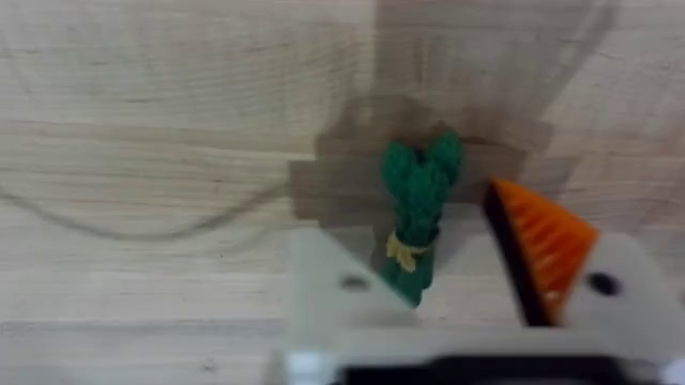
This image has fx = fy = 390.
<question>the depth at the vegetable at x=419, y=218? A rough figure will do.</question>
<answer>Roughly 19 cm from the viewpoint.</answer>
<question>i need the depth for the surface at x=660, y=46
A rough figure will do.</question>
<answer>Close to 16 cm.</answer>
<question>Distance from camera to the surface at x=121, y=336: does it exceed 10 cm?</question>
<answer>Yes</answer>
